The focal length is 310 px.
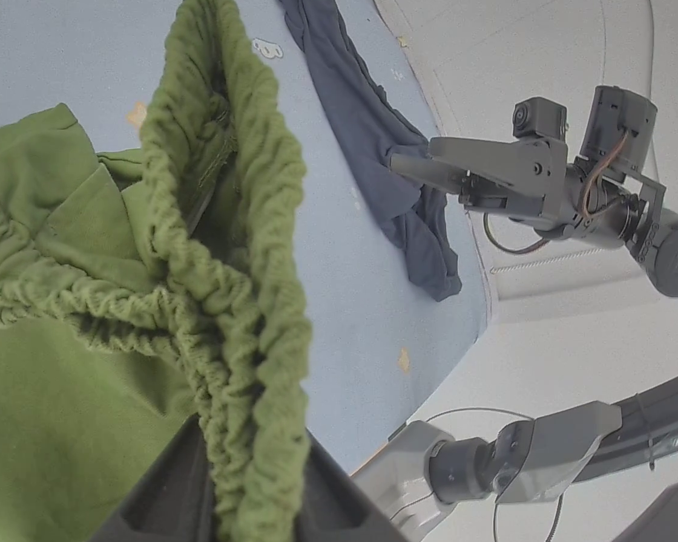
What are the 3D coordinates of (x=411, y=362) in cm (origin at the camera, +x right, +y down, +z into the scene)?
(11.3, 13.7, 48.1)

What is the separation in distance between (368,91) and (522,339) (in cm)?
64.8

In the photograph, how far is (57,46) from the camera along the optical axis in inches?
6.53

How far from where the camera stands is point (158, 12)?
0.824 feet

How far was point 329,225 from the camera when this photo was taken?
388 millimetres

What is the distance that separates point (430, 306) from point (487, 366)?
11.93 inches

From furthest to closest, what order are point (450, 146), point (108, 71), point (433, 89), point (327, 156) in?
point (433, 89), point (327, 156), point (108, 71), point (450, 146)

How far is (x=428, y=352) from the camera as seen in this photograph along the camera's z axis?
523 millimetres

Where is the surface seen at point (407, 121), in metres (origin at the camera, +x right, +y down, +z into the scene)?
(0.137, -0.269, 0.557)

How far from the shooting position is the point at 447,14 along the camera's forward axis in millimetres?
685

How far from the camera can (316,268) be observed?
1.182 ft

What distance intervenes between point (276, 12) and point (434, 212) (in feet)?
1.365

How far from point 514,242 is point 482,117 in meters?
0.307

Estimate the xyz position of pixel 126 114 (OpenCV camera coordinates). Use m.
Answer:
(-0.183, -0.143, 0.217)

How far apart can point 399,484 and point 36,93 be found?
23.08 inches

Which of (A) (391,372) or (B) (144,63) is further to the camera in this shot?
(A) (391,372)

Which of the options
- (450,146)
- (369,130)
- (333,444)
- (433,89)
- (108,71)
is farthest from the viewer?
(433,89)

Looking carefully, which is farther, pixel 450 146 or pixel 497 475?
pixel 497 475

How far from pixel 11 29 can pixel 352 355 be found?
0.509m

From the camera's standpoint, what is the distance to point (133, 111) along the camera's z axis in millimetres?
222

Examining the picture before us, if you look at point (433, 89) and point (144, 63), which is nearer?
point (144, 63)

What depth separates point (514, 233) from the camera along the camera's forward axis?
740mm

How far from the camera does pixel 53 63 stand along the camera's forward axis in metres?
0.164
